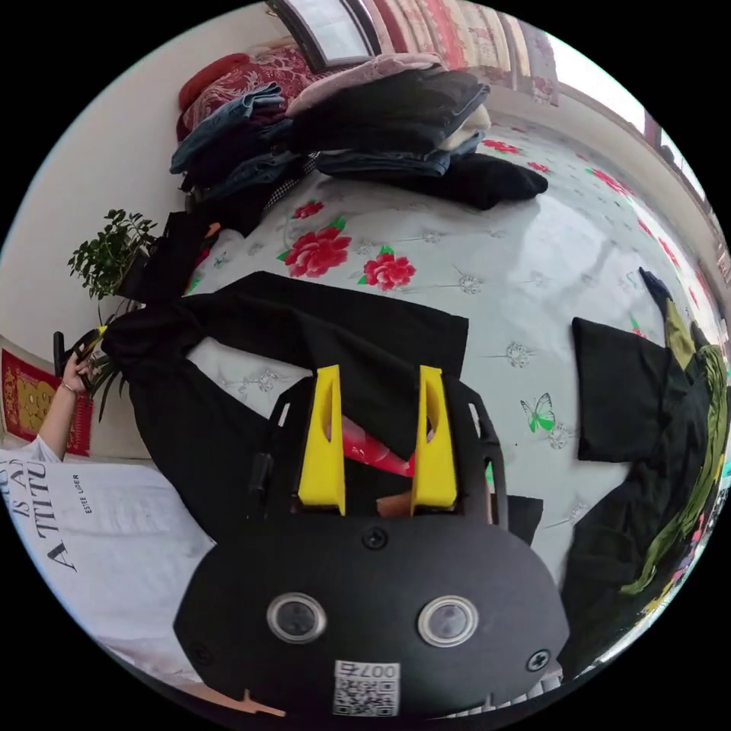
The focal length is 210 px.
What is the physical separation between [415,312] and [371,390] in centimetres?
14.5

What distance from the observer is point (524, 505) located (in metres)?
0.207

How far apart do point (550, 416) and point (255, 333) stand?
1.702 feet

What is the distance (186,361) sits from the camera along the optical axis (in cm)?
42.5

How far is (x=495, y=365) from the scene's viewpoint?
28.0cm

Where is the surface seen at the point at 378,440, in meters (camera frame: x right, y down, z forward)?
(0.018, 0.094, 0.289)

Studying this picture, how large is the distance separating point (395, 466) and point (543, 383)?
25.0 centimetres

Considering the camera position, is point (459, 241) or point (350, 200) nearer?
point (459, 241)

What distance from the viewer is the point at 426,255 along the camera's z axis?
362mm

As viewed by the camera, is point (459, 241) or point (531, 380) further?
point (459, 241)

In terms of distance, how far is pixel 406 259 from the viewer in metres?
0.369

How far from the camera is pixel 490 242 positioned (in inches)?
13.29

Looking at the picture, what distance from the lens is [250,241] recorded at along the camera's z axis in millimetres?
532

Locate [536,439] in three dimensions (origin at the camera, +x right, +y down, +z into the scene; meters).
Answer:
(0.240, 0.094, 0.235)

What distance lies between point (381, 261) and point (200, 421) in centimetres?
49.7

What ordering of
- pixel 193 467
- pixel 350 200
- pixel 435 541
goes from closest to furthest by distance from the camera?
pixel 435 541 → pixel 193 467 → pixel 350 200

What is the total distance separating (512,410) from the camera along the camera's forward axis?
0.840ft

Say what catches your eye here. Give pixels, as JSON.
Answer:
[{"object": "black cloth pants", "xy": [305, 335]}]
